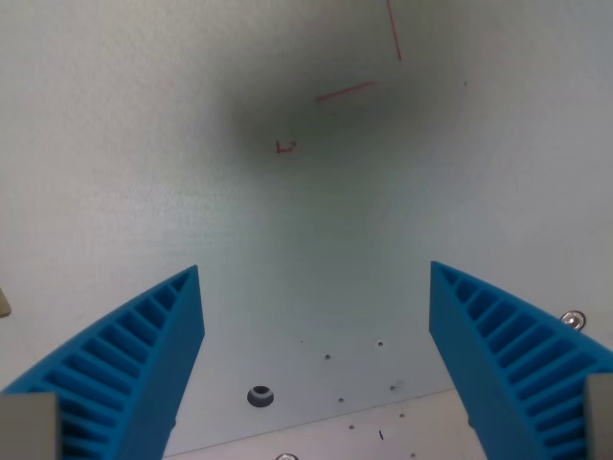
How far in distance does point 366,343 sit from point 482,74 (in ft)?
0.592

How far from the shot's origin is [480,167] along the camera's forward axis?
1.105 ft

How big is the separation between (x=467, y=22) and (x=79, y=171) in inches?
8.92

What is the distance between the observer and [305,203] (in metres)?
0.343

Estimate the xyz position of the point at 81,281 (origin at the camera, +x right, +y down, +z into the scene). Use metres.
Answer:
(-0.139, 0.023, 0.360)

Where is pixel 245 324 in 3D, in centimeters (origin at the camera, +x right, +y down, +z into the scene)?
(-4.0, 5.3, 37.6)

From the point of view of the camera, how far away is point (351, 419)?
40.9cm

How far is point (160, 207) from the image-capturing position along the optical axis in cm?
34.2

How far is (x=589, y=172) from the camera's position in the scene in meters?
0.340

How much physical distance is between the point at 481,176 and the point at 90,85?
22.3 cm

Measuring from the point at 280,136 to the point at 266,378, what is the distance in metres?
0.166

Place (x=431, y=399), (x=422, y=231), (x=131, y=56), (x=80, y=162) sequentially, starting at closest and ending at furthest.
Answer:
(x=131, y=56) < (x=80, y=162) < (x=422, y=231) < (x=431, y=399)

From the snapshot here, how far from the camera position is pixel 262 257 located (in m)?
0.357

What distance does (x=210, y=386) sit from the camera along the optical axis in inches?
15.57

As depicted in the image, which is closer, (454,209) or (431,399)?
(454,209)

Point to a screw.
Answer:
(573, 318)

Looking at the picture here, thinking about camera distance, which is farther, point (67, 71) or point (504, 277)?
point (504, 277)

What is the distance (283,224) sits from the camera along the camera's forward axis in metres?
0.348
